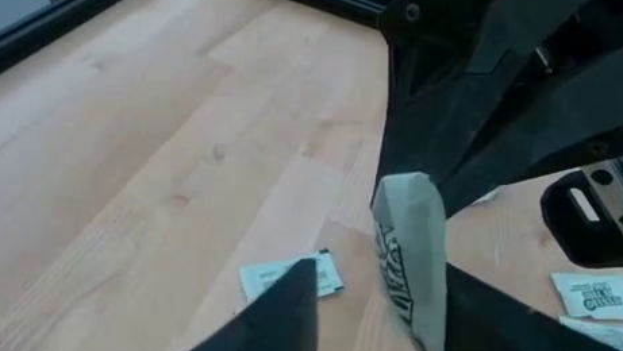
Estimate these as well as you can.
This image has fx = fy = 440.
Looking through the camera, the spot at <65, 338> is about 24 centimetres away.
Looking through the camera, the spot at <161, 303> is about 26 centimetres away.
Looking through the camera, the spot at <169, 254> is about 28 centimetres away.
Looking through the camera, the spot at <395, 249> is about 9 centimetres away.
